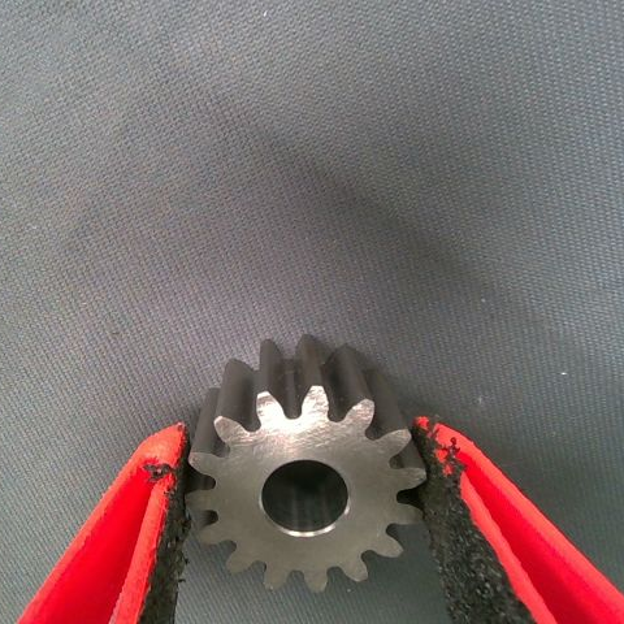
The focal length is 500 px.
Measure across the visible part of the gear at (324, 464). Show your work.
Actual span ≈ 3.8 cm
Edges: (190, 456), (424, 470)
Span in pixels = √((424 − 190)² + (470 − 456)²) = 234 px
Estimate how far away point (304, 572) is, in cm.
8.6
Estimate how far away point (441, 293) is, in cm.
9.7
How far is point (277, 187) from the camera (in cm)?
9.2
